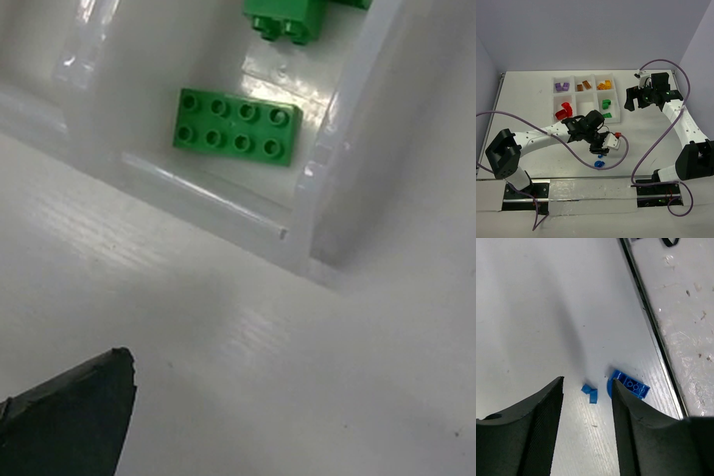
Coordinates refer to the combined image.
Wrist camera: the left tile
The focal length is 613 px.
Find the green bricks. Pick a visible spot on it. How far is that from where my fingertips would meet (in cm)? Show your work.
Where the fingertips would meet: at (306, 364), depth ≈ 14.9 cm
Green bricks: at (234, 125), depth ≈ 31.8 cm
Ahead = object depth - fingertip depth = 31.8 - 14.9 = 16.9 cm
Right of the fingertips ≈ -4.4 cm
Down from the fingertips ≈ -10.3 cm
Total distance = √(ahead² + right² + down²) = √(16.9² + (-4.4)² + (-10.3)²) = 20.3 cm
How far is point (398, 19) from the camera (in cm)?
23.9
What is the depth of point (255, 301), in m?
0.337
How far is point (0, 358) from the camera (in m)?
0.374
